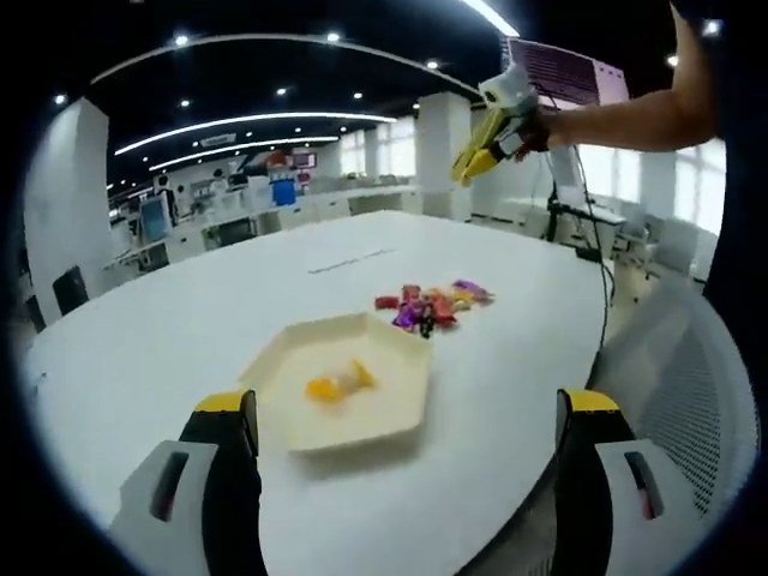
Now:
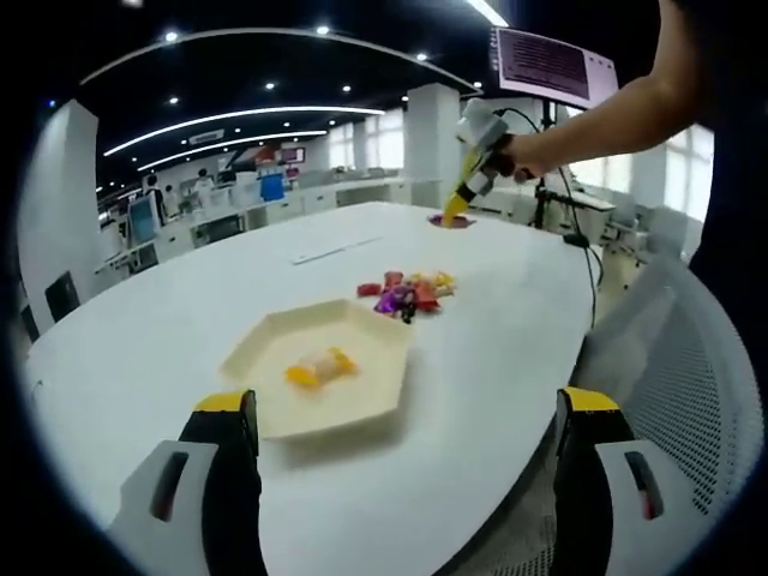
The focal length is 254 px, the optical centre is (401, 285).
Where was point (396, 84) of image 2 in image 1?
[407, 92]
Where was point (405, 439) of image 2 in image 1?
[422, 454]
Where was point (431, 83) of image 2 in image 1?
[442, 91]
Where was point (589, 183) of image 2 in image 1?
[600, 193]
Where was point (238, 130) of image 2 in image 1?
[249, 134]
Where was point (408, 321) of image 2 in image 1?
[427, 335]
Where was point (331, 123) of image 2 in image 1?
[343, 129]
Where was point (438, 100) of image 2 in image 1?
[449, 108]
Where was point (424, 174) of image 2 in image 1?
[435, 183]
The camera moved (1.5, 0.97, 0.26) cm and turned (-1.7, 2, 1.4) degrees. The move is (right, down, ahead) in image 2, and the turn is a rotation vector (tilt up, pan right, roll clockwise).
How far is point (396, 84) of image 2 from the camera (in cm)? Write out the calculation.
Same point in image 1: (407, 92)
Lens distortion: too large to triangulate
Depth ≈ 386.4 cm
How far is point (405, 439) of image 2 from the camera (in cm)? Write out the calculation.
Same point in image 1: (422, 454)
Lens distortion: too large to triangulate
Depth ≈ 19.2 cm
